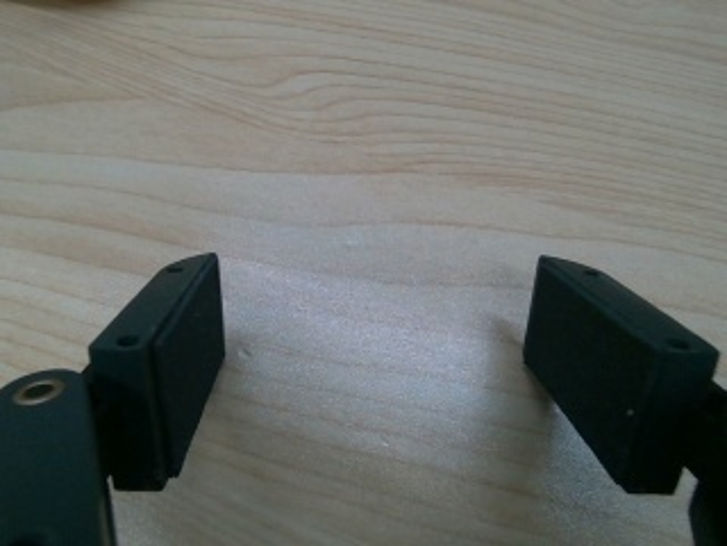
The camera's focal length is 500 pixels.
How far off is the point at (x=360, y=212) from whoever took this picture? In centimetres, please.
12.2 cm.

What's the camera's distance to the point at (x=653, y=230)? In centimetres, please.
12.3 cm.

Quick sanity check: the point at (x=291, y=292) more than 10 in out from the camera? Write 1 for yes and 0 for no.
0

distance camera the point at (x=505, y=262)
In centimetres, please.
11.7 cm.

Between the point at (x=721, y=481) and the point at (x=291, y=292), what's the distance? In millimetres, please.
79 mm.

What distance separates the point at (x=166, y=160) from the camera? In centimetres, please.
12.6 cm.

